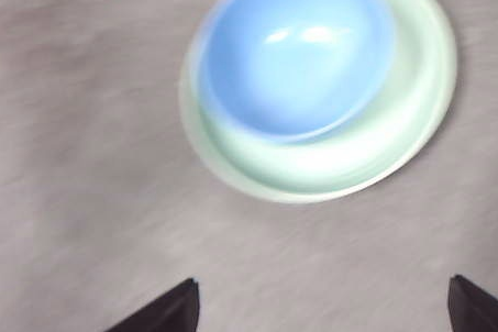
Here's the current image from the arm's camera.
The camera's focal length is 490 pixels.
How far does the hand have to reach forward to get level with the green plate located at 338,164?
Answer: 24.2 centimeters
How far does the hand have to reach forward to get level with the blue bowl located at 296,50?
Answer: 31.6 centimeters
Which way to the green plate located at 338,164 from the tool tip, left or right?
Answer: right
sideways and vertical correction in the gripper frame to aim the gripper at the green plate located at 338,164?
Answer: right 1.1 centimeters, down 5.4 centimeters
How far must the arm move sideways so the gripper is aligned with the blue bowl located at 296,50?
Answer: left 2.3 centimeters
